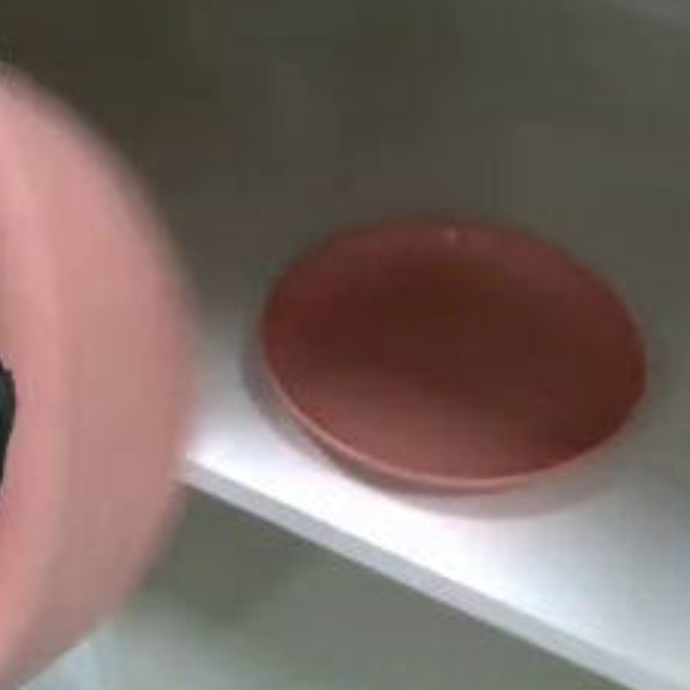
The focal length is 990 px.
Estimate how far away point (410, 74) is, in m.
0.59
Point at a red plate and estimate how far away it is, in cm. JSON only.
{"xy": [450, 349], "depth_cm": 41.6}
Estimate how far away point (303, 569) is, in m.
0.68
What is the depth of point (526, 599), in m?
0.36
